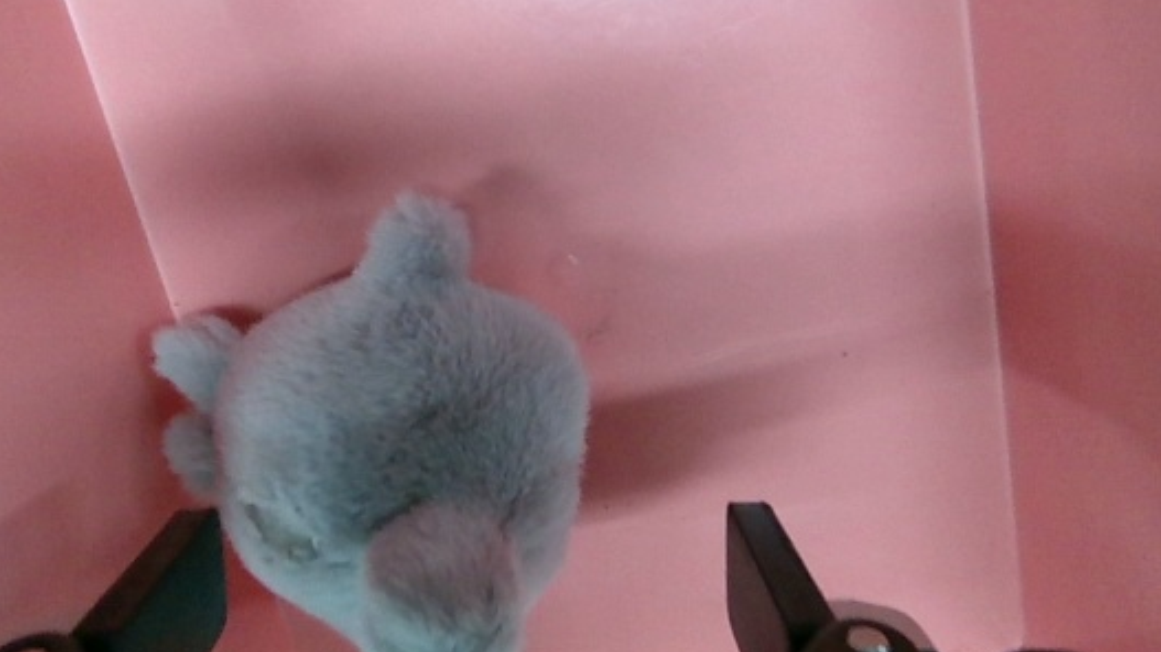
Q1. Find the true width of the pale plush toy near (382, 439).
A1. 8.1 cm

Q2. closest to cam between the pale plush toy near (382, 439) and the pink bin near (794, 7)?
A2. the pale plush toy

